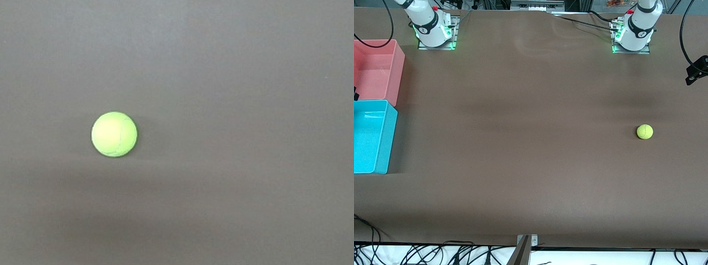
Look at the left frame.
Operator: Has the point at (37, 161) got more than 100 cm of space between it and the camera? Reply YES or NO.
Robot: NO
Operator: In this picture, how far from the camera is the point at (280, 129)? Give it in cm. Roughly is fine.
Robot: About 63 cm
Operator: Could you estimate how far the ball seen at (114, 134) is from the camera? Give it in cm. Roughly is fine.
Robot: About 55 cm
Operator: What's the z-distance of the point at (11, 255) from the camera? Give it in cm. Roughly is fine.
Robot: About 62 cm
